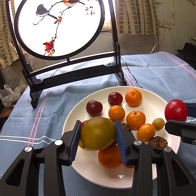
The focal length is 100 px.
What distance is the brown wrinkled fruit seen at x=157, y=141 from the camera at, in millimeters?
~153 millimeters
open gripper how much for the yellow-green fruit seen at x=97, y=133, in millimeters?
~37 millimeters
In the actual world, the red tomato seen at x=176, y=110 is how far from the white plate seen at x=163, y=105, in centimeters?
~16.1 centimeters
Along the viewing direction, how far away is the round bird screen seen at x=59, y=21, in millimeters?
~237 millimeters
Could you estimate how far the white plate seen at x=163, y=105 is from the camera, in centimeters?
~22.1 centimeters
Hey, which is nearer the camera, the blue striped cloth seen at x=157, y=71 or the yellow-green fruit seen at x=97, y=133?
the yellow-green fruit
